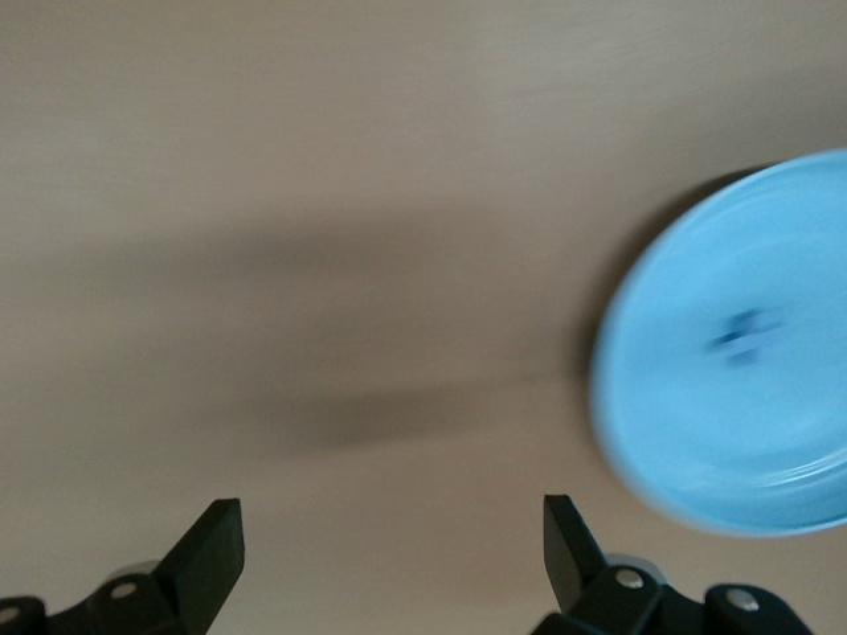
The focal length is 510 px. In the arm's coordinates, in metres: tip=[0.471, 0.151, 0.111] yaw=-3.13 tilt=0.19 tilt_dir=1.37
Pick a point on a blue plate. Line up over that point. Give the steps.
Blue plate: pixel (719, 373)
Where the gripper would land: (412, 368)
Gap right in the picture ~ 0.160 m
Gap up in the picture ~ -0.001 m
Picture right, in the arm's axes = (cos(yaw), sin(yaw)) = (cos(-3.13), sin(-3.13)) = (-1.000, -0.012)
Picture up, in the arm's axes = (-sin(yaw), cos(yaw)) = (0.012, -1.000)
Move = gap right * picture right + gap up * picture up = 0.160 * (-1.000, -0.012) + (-0.001) * (0.012, -1.000) = (-0.160, -0.001) m
Target = tip + move = (0.471, 0.151) + (-0.160, -0.001) = (0.311, 0.150) m
Length of the move = sqrt((-0.160)**2 + (-0.001)**2) = 0.160 m
Already lined up (within 0.02 m)? 0.160 >= 0.02, so no
